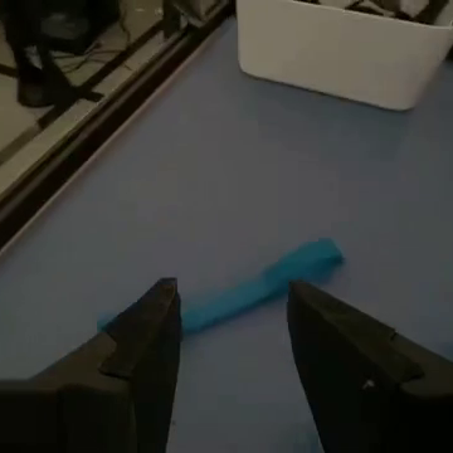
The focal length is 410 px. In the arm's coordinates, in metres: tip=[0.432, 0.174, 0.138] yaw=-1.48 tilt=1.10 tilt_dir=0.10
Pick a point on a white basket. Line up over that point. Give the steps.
White basket: pixel (355, 55)
Going straight down, the gripper lands at: (224, 443)
Gap right in the image ≈ 0.124 m
Gap up in the image ≈ 0.293 m
Image right, in the arm's axes = (cos(yaw), sin(yaw)) = (cos(-1.48), sin(-1.48)) = (0.091, -0.996)
Image up, in the arm's axes = (-sin(yaw), cos(yaw)) = (0.996, 0.091)
Move = gap right * image right + gap up * image up = 0.124 * (0.091, -0.996) + 0.293 * (0.996, 0.091) = (0.303, -0.097) m
New position = tip + move = (0.432, 0.174) + (0.303, -0.097) = (0.735, 0.077) m
Length of the move = sqrt(0.303^2 + (-0.097)^2) = 0.318 m
Lined up already (within 0.02 m)? 0.318 >= 0.02, so no
